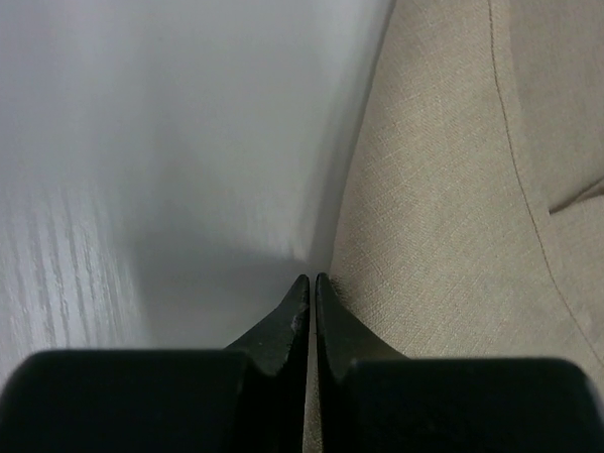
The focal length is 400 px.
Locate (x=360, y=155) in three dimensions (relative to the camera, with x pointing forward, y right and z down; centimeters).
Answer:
(15.1, 2.2, -2.7)

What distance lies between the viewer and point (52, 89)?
116mm

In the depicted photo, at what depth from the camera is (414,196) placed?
0.16m

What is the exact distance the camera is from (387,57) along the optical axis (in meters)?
0.15

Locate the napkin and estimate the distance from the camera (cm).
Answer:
(459, 191), 16.6 cm

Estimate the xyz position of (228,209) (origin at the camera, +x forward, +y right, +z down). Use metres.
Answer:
(0.137, -0.026, -0.006)

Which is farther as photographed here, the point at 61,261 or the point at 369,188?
the point at 369,188

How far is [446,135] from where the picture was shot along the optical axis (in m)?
0.16

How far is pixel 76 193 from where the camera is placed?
4.75 inches

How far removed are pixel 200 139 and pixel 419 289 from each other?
102 millimetres

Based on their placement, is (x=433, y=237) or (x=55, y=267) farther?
(x=433, y=237)

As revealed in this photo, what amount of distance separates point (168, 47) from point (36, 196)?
6.0cm

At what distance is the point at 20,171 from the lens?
0.12 m

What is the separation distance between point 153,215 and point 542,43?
18.3 cm

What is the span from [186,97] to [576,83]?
182mm

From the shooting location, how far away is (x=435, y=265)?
0.16 metres

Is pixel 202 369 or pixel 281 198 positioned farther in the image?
pixel 281 198

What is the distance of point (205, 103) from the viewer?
131 mm
